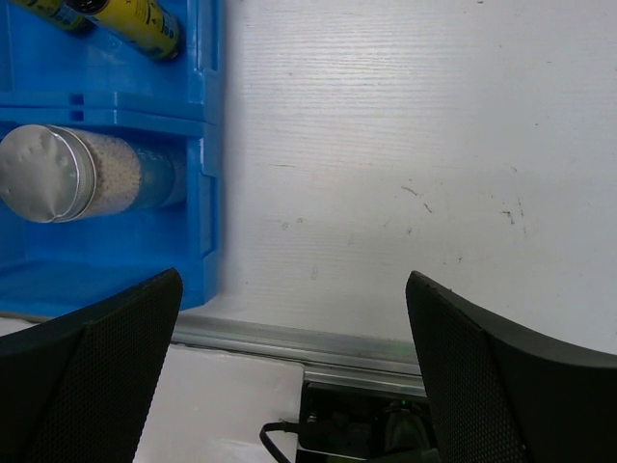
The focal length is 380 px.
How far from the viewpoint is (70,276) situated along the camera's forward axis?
0.349 meters

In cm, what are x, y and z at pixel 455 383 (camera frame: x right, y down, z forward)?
(3.9, 3.9, 10.0)

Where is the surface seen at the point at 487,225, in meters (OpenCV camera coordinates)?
(0.157, -0.011, 0.330)

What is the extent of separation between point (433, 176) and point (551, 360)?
0.932ft

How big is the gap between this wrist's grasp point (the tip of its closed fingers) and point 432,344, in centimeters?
5.8

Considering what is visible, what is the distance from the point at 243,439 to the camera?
0.391 m

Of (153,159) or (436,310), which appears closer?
(436,310)

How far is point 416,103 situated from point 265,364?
0.282 meters

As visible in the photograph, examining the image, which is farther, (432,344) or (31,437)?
(432,344)

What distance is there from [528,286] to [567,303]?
3.6 cm

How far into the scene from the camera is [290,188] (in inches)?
13.81

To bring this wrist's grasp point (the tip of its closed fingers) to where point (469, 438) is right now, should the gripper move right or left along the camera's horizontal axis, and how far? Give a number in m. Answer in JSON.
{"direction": "right", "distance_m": 0.045}

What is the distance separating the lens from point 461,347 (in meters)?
0.096

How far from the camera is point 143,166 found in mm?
275

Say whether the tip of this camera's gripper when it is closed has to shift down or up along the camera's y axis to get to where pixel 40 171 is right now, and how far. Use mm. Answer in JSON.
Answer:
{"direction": "up", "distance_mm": 54}

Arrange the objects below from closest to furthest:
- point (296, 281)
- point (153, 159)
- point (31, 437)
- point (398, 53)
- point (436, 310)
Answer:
1. point (31, 437)
2. point (436, 310)
3. point (153, 159)
4. point (398, 53)
5. point (296, 281)

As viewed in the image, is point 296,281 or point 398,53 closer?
point 398,53

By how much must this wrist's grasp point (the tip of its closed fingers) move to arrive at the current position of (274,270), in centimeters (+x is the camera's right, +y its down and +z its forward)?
(-2.7, 1.5, 21.6)

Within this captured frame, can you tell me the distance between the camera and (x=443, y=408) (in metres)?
0.108

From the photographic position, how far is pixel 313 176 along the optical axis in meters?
0.346

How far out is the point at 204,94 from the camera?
0.961 feet

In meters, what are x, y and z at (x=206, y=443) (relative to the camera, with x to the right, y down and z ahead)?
(-0.108, 0.219, 0.398)

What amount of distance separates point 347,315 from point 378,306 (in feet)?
0.101

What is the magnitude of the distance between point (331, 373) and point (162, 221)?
0.737ft

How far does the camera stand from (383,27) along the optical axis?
1.043ft

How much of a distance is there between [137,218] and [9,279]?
12.0cm

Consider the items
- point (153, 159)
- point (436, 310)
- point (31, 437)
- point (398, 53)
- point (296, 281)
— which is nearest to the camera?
point (31, 437)
